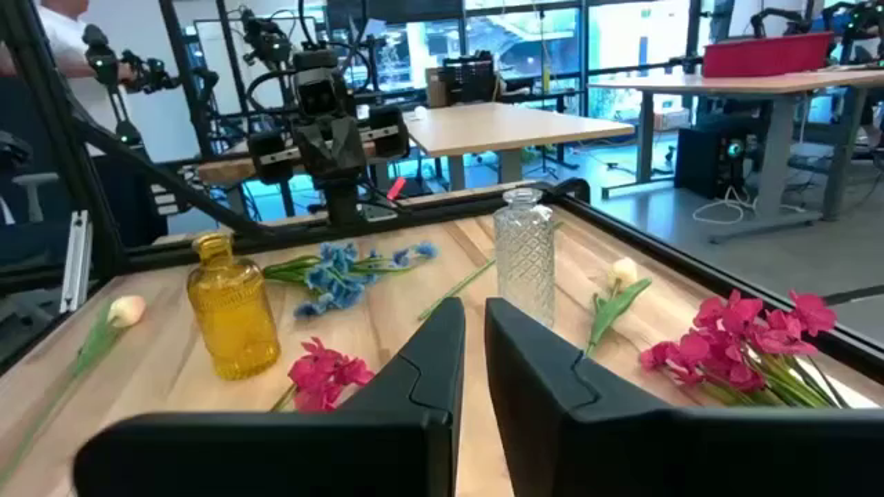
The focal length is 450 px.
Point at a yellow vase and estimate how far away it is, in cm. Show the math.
Pixel: (225, 283)
Endpoints: (209, 235), (253, 375)
Size in pixels = sqrt((253 - 209)^2 + (375 - 235)^2) = 147 px
Physical size: about 13.2 cm
Depth = focal length * physical size / size in pixels = 450 * 13.2 / 147 = 40.4 cm
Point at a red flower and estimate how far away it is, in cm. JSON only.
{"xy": [815, 315], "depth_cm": 33.1}
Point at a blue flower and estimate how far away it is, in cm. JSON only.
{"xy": [424, 249], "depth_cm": 64.5}
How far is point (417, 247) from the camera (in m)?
0.657
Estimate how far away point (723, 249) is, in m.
2.447
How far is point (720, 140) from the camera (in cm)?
308.9
